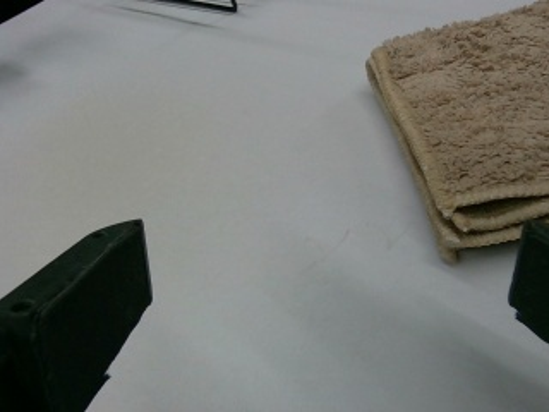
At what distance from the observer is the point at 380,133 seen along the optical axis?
0.611 ft

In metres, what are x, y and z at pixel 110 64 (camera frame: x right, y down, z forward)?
(-0.145, -0.126, 0.338)

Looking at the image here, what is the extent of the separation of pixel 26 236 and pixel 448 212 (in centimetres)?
22.0

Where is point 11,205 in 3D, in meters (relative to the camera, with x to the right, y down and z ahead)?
(-0.165, -0.001, 0.242)

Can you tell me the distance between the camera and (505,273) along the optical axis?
125 mm

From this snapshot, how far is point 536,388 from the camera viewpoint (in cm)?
10.2

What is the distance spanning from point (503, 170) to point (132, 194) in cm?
18.2

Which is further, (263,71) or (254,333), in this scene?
(263,71)

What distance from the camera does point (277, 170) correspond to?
0.626ft

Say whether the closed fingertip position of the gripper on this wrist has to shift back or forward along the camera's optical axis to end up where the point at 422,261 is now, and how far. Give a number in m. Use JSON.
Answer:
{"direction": "forward", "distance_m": 0.025}

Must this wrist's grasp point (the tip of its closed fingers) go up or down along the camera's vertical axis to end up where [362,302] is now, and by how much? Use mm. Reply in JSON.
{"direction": "down", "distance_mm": 29}

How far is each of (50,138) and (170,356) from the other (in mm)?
217

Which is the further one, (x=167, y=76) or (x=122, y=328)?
(x=167, y=76)

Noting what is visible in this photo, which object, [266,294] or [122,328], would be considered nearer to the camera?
[122,328]

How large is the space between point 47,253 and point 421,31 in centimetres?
23.3

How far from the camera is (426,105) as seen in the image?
0.166 metres

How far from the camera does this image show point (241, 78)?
25.8cm

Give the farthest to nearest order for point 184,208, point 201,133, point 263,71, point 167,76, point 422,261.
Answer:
point 167,76
point 263,71
point 201,133
point 184,208
point 422,261

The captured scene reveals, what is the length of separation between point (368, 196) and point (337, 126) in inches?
2.09

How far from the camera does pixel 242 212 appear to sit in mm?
180

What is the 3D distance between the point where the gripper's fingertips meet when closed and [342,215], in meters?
0.052

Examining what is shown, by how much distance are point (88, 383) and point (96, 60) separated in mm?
354

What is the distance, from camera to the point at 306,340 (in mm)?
132

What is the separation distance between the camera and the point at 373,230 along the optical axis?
15.2 centimetres

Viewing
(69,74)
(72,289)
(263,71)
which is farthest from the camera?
(69,74)

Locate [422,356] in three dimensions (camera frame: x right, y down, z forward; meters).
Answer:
(0.048, 0.048, 0.117)

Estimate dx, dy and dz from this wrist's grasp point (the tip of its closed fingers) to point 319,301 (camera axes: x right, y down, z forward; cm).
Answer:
(0.2, 2.9, 2.8)
